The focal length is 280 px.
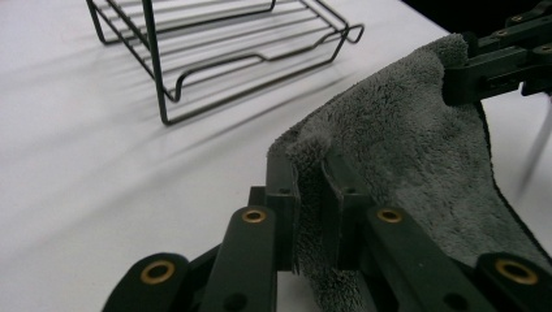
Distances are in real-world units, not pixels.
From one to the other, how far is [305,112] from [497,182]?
0.627ft

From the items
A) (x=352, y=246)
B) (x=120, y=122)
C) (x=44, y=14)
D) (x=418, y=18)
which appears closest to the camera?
(x=352, y=246)

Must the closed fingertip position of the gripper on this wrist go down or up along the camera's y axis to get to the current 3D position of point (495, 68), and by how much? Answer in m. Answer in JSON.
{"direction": "up", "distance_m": 0.054}

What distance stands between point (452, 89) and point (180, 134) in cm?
17.8

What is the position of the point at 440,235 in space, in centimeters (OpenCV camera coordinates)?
(9.2, 4.5, 15.8)

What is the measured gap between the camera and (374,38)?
0.371 m

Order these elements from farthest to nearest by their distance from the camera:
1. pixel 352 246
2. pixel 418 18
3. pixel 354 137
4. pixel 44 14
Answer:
pixel 418 18
pixel 44 14
pixel 354 137
pixel 352 246

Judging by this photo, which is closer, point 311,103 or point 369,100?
point 369,100

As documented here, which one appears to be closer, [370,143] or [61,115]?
[370,143]

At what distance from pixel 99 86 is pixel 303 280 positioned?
20.4 cm

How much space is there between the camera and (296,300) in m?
0.160

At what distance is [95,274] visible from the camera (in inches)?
5.67

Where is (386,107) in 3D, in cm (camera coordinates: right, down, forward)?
(5.5, -2.4, 14.0)

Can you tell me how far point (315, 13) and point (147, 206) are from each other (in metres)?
0.320

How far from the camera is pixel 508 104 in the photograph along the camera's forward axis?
1.150 feet

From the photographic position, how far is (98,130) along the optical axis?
19.3 centimetres

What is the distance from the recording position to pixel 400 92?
0.467 ft

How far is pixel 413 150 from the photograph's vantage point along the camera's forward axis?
6.05 inches

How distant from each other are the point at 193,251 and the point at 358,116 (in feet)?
0.385

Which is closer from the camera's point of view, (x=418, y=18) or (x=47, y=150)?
(x=47, y=150)

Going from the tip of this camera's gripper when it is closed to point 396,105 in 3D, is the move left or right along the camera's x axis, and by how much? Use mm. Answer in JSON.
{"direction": "right", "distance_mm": 52}

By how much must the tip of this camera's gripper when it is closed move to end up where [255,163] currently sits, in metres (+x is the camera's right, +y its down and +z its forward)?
(-0.025, -0.002, 0.096)

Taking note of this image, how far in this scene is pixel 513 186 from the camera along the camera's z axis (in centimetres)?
26.2

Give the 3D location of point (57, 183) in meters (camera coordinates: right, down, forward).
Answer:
(-0.129, 0.016, 0.166)

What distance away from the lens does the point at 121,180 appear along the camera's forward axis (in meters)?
0.177

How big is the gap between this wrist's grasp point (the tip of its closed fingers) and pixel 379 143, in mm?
53

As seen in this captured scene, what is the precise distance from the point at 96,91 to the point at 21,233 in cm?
11.0
